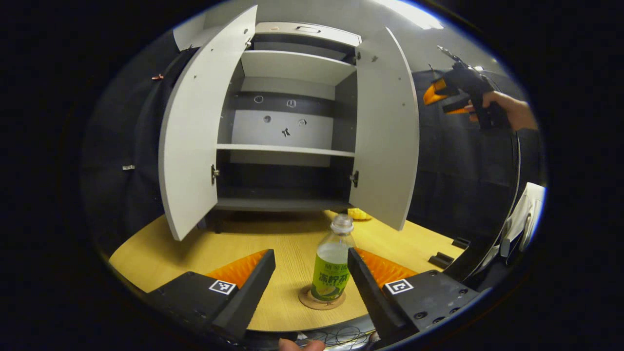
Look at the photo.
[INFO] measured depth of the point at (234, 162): 40.6 centimeters.
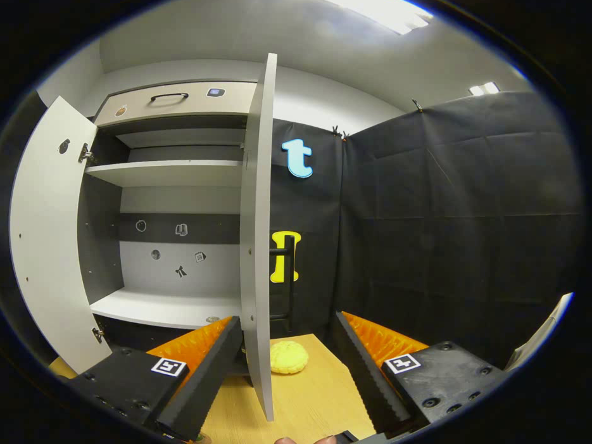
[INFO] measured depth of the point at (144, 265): 59.9 centimeters.
